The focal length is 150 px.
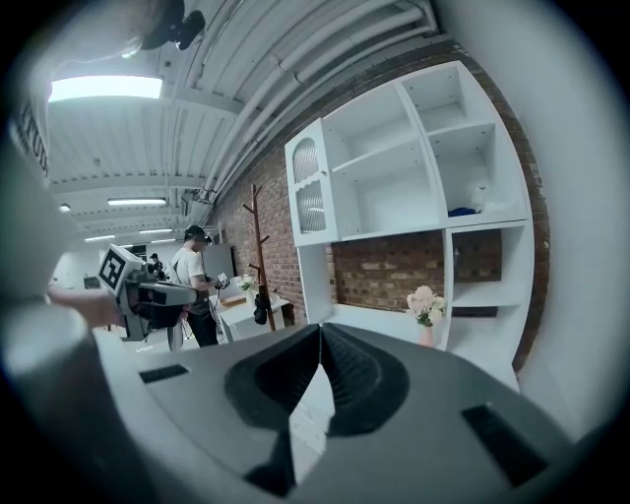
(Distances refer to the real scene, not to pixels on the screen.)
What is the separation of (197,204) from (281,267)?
3.128 metres

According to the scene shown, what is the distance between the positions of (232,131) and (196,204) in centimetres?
265.1

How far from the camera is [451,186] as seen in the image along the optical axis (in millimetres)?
501

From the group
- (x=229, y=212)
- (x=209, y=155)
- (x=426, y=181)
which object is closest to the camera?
(x=426, y=181)

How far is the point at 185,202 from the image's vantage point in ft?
8.570

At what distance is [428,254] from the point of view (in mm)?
665

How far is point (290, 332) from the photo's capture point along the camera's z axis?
0.092 meters

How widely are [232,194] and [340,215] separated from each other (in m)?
2.447

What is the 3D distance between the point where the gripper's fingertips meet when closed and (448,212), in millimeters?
621

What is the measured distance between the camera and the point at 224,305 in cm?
137.8

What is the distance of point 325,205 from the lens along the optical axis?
660 mm

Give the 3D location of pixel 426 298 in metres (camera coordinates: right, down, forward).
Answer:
(0.370, 0.166, 0.435)

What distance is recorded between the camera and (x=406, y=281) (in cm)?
75.4

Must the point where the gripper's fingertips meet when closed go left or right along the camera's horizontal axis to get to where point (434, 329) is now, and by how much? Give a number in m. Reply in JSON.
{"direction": "right", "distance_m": 0.450}

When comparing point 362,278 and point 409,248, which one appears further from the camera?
point 362,278

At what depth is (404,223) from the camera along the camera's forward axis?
0.665 m

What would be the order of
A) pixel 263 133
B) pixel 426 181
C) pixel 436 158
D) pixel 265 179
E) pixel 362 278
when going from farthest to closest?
pixel 265 179 → pixel 263 133 → pixel 362 278 → pixel 426 181 → pixel 436 158

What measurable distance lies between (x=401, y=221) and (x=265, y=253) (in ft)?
4.824

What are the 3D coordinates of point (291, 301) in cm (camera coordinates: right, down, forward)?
(-27.8, 52.3, 146.0)

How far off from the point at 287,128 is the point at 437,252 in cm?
168.6

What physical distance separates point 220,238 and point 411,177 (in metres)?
3.284

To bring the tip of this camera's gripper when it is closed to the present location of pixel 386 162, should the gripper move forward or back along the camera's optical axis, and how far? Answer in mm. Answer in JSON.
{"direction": "forward", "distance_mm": 455}

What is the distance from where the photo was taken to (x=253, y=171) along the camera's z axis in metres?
1.774

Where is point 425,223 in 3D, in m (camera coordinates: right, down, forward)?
(0.492, -0.123, 0.597)

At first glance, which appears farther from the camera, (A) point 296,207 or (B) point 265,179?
(B) point 265,179

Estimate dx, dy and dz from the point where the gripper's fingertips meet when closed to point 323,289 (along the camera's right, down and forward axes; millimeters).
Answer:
(35, 207, 857)
